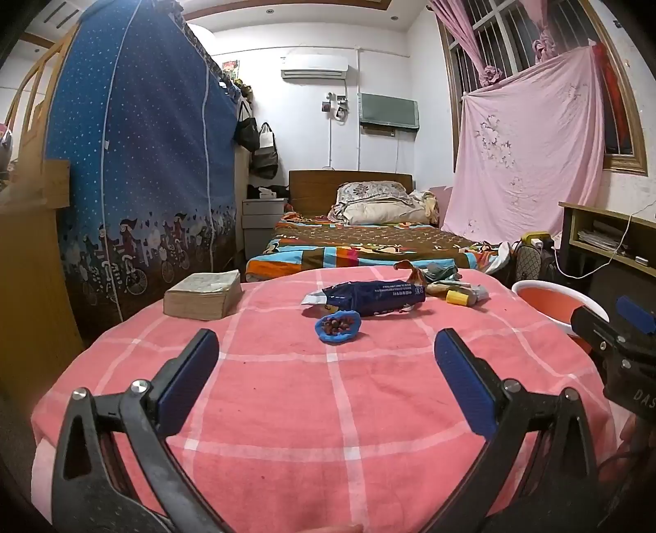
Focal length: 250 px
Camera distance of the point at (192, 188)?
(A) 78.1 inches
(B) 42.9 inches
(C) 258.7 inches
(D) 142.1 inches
(B) 42.9 inches
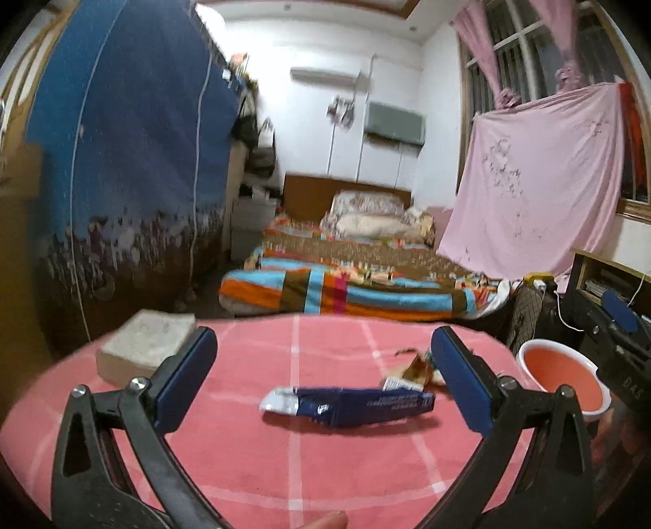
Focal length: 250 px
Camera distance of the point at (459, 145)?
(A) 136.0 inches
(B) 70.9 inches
(B) 70.9 inches
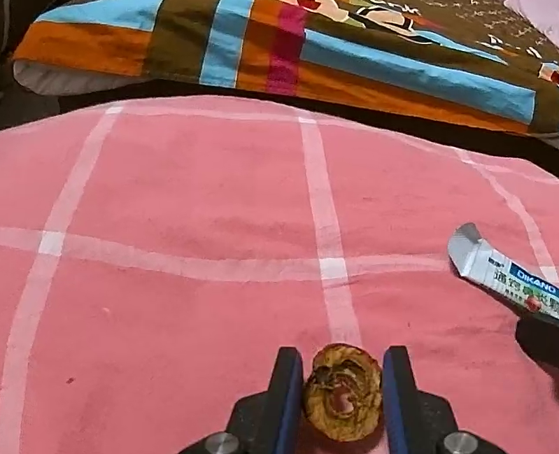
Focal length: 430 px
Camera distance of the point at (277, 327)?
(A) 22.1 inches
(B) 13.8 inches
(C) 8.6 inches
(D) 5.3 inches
(D) 5.3 inches
